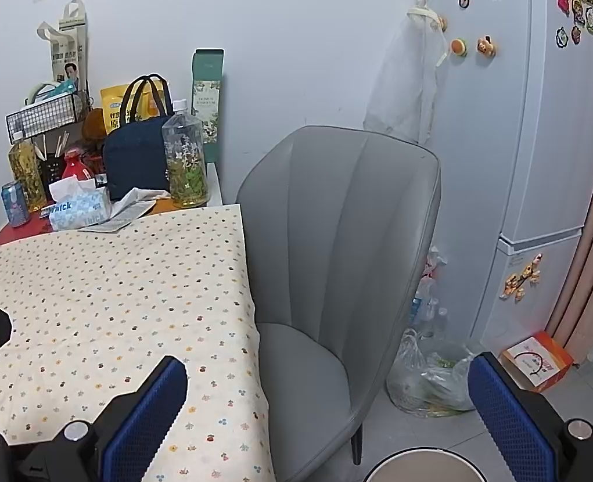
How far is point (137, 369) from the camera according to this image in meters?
0.363

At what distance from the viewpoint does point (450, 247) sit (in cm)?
118.0

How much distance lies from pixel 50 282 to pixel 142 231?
214 millimetres

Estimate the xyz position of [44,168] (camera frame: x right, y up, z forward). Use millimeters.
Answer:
(-756, 222, 855)

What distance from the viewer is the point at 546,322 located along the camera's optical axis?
1.186 meters

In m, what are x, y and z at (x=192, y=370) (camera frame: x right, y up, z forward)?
(-0.117, -0.141, 0.364)

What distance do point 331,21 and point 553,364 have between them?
147.9 cm

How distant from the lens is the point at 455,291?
117.5 cm

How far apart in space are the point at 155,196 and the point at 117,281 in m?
0.339

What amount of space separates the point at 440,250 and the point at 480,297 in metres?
0.251

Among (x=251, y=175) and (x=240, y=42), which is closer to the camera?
(x=251, y=175)

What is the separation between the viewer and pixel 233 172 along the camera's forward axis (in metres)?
1.205

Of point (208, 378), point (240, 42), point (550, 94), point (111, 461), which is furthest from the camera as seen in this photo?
point (240, 42)

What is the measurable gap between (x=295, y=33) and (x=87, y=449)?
1.210m

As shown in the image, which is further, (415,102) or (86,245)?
(415,102)

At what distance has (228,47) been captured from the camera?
1007 millimetres

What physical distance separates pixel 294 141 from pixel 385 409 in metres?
0.900

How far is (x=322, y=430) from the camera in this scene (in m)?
0.598

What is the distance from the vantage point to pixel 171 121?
2.289 feet

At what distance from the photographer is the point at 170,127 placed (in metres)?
0.694

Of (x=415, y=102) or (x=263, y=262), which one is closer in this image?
(x=263, y=262)

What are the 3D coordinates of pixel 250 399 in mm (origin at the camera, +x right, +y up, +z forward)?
(-50, -161, 339)

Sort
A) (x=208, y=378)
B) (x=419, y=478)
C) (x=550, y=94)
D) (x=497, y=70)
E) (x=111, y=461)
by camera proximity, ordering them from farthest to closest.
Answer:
1. (x=497, y=70)
2. (x=550, y=94)
3. (x=419, y=478)
4. (x=208, y=378)
5. (x=111, y=461)
